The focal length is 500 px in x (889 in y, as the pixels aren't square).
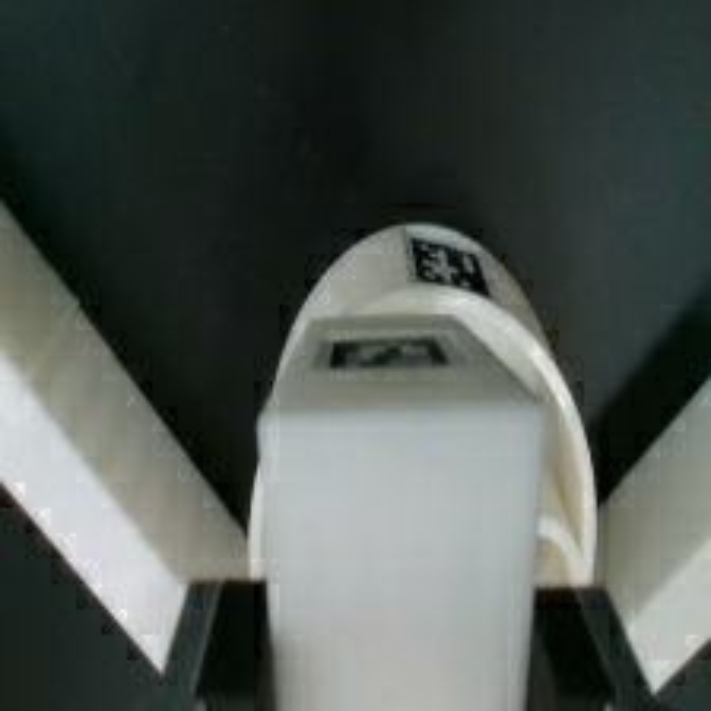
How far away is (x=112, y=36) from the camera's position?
0.459ft

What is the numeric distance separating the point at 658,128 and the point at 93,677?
22.6 centimetres

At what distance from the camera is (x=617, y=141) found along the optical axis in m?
0.147

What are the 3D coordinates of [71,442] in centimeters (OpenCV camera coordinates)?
(-8.0, 1.4, 13.9)

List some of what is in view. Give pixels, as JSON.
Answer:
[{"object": "held leg", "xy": [414, 477]}]

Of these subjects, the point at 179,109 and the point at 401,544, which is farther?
the point at 179,109

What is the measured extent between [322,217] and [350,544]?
91mm

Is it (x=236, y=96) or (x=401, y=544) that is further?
(x=236, y=96)

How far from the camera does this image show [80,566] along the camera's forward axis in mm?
146

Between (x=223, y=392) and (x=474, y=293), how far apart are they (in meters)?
0.091

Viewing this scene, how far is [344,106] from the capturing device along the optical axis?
0.145 metres

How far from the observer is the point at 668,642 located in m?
0.153

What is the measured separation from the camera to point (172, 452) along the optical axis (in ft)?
0.552

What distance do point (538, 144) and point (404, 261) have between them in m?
0.048

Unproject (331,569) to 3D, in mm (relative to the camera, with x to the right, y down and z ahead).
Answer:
(-4, 18, 71)

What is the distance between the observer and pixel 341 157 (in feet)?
0.486

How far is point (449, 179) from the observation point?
0.150m
